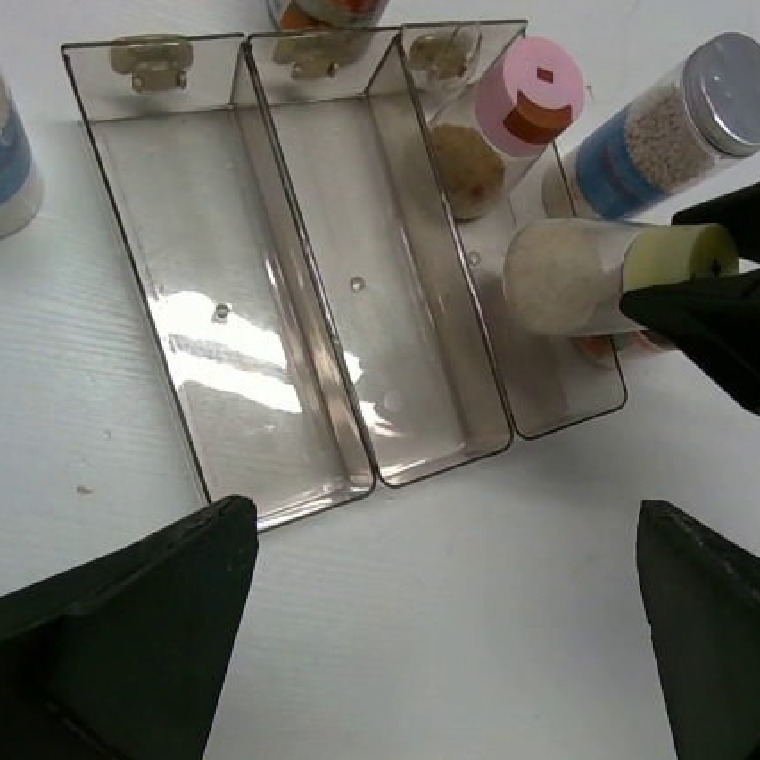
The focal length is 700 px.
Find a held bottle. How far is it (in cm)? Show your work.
Pixel: (598, 279)
Opposite edges: (619, 223), (619, 332)
Apparent size = 332 − 223 = 109 px
Real size ≈ 5.2 cm
Depth = focal length × real size ÷ apparent size = 700 × 5.2 ÷ 109 = 33.4 cm
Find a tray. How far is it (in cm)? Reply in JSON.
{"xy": [268, 357], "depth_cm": 38.3}
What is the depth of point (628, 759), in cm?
46.0
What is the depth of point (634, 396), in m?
0.482
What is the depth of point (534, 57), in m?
0.334
